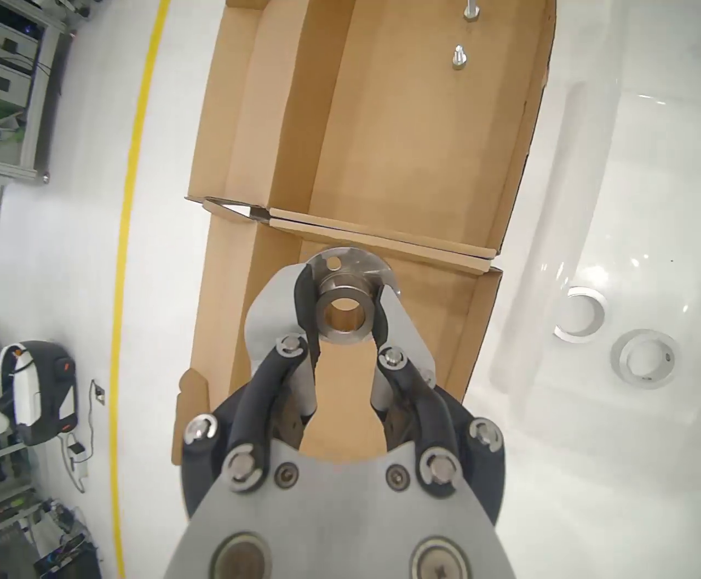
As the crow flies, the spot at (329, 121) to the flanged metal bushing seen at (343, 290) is 27.7 cm.
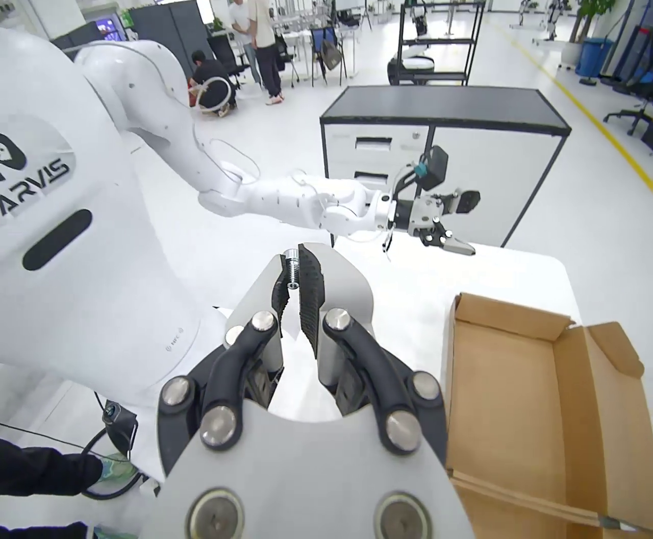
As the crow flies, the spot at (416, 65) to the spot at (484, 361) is 305.8 cm.
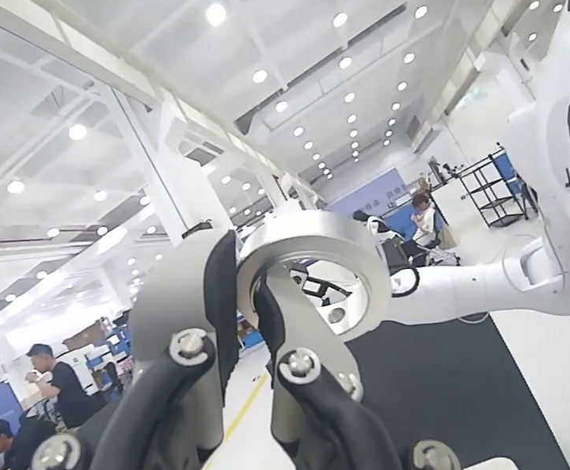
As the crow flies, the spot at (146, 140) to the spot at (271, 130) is 374.6 cm.
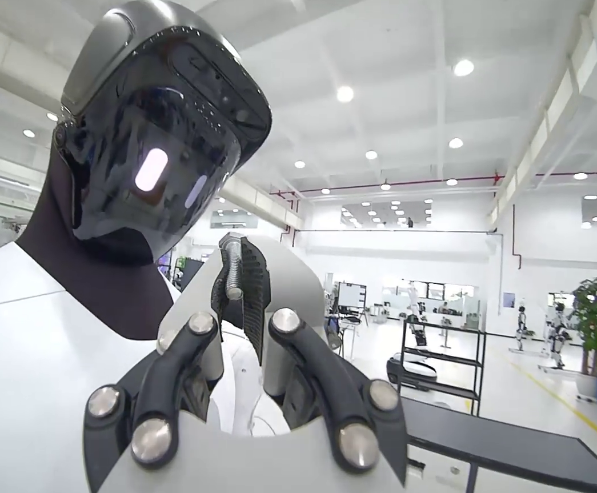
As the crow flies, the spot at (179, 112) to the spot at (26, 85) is 474.0 cm.
